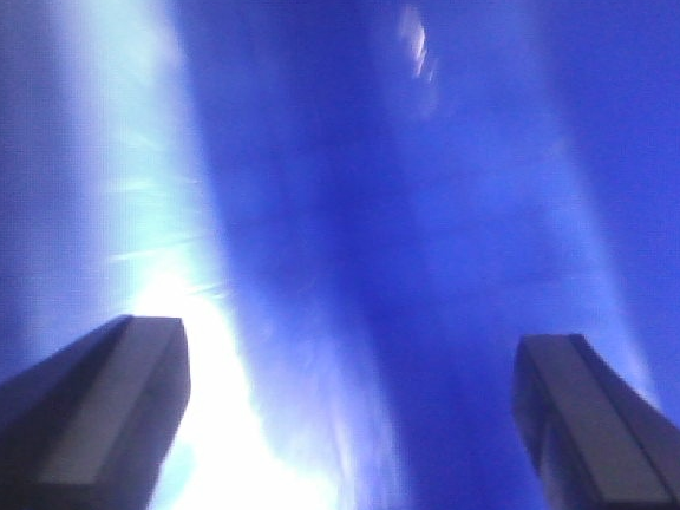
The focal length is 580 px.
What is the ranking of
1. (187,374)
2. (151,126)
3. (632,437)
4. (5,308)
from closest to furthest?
(632,437), (187,374), (5,308), (151,126)

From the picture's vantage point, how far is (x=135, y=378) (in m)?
0.095

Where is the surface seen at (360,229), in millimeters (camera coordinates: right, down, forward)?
(10, -13, 294)

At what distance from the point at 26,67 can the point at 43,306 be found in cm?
12.7

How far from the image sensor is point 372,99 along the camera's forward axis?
306 mm

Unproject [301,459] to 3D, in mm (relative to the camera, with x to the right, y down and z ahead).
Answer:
(-18, 95, 275)

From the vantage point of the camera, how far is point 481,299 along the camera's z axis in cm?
28.8

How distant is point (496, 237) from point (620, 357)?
8.0 cm

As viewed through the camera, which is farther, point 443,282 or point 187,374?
point 443,282

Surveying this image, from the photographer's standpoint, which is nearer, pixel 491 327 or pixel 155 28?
pixel 491 327

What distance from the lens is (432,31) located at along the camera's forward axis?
1.023ft

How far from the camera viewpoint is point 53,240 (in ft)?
0.947

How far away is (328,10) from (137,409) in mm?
274

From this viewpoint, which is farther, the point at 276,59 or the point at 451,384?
the point at 276,59

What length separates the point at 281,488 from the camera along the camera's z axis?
27.2cm

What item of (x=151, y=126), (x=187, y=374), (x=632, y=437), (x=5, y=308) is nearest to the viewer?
(x=632, y=437)

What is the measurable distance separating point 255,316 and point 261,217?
5.0 centimetres

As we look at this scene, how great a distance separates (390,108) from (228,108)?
85mm

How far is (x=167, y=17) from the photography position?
0.312m

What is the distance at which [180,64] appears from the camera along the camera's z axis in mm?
308

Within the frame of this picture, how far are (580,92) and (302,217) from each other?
157 mm

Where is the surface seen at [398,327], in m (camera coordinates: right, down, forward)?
(0.028, 0.035, 0.285)

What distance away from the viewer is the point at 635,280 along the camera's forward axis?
0.922ft
